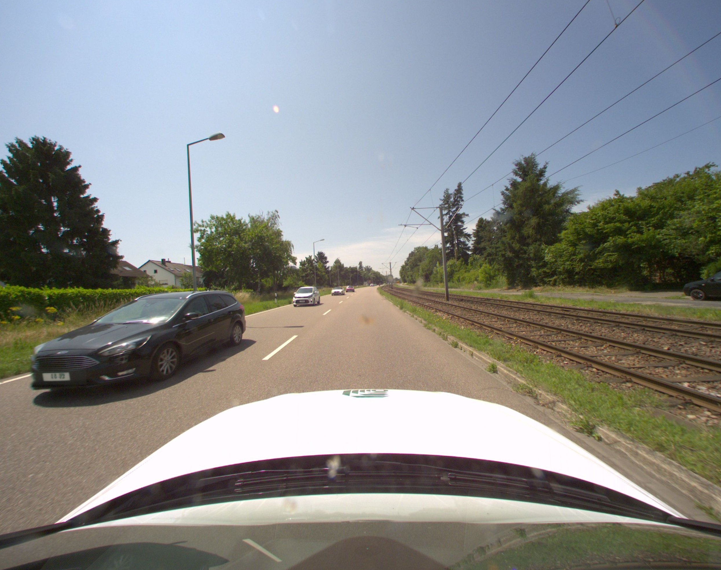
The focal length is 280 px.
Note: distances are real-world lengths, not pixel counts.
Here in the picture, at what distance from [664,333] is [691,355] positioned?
255 centimetres

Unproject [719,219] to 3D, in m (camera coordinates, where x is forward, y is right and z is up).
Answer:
(13.72, 17.65, 3.17)

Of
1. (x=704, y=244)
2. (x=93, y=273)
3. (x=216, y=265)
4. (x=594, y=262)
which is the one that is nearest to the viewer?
(x=704, y=244)

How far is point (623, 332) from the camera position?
6.90m

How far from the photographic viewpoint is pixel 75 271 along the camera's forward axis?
23334 mm

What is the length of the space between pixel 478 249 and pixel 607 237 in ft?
194

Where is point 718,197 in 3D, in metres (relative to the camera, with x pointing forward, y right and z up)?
(15.13, 19.46, 4.71)

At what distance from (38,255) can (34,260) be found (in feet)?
14.9

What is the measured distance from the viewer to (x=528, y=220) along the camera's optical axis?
29.3m

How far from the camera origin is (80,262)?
82.4 feet

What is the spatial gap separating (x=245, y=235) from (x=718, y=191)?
37.2 metres

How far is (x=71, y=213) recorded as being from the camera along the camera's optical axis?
22878 mm

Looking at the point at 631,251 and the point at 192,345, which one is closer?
the point at 192,345

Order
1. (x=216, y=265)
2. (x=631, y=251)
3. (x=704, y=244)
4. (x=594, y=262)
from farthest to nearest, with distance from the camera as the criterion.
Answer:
(x=216, y=265) > (x=594, y=262) > (x=631, y=251) > (x=704, y=244)

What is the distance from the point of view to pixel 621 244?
59.5ft

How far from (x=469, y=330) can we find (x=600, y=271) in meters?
20.1

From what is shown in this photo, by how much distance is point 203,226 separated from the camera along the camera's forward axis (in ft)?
106

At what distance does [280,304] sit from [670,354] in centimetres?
2117

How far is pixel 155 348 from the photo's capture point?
499 centimetres

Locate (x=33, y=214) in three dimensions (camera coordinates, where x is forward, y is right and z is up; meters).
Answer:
(22.58, -26.34, 5.60)

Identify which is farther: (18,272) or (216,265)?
(216,265)

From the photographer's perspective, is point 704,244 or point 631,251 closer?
point 704,244

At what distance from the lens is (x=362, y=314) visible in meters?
14.0
